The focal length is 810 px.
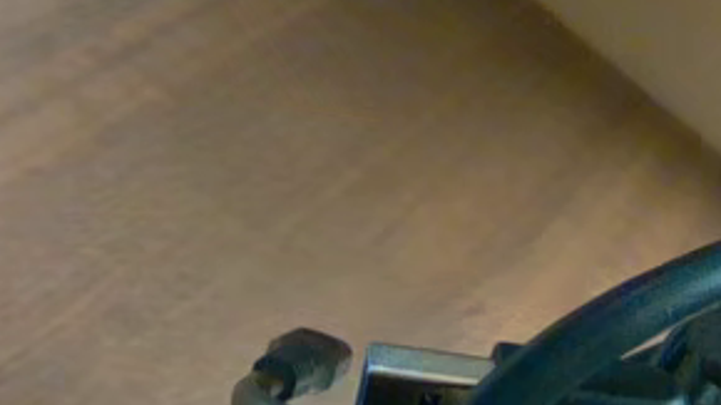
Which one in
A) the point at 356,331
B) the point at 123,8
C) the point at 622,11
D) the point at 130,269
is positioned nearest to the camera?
the point at 130,269

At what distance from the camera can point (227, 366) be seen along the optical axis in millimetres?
485

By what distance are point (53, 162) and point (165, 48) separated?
140 millimetres

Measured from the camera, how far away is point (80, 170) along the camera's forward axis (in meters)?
0.530

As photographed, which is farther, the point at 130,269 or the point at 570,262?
the point at 570,262

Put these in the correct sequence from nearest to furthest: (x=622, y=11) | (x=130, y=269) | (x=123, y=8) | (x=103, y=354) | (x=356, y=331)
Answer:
1. (x=103, y=354)
2. (x=130, y=269)
3. (x=356, y=331)
4. (x=123, y=8)
5. (x=622, y=11)

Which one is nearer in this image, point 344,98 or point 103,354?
point 103,354

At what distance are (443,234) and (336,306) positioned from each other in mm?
116

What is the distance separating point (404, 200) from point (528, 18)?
314 millimetres

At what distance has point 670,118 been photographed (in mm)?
818

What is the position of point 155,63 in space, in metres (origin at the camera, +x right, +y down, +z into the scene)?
(-0.151, -0.102, 0.607)

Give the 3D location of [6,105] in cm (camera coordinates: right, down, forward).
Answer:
(-23.2, -6.3, 53.8)

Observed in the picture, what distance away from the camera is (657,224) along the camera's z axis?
710 millimetres

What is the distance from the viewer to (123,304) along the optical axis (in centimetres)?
48.5

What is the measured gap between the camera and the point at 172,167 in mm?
557

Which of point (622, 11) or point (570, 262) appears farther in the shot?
point (622, 11)

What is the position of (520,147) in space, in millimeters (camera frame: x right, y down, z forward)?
(140, -47, 704)

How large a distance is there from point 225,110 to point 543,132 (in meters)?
0.291

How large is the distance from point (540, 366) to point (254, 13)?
0.628m

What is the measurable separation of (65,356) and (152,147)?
16.5 cm

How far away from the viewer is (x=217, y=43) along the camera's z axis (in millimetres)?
642

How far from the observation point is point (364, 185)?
611mm

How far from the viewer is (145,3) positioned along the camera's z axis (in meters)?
0.639
